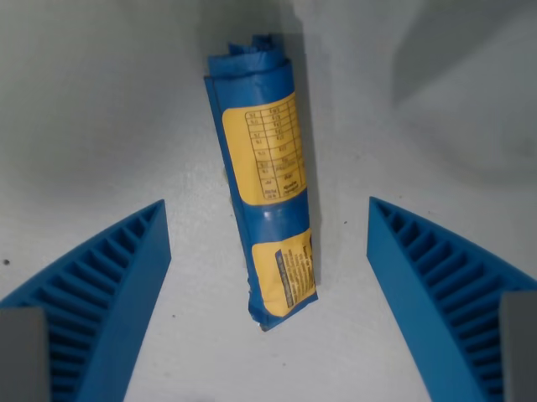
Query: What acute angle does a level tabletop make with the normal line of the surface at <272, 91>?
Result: About 70 deg
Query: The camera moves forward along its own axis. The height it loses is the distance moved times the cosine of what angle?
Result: About 27 deg
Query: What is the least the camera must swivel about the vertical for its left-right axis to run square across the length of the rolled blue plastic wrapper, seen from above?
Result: About 8 deg
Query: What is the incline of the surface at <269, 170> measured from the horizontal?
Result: About 5 deg
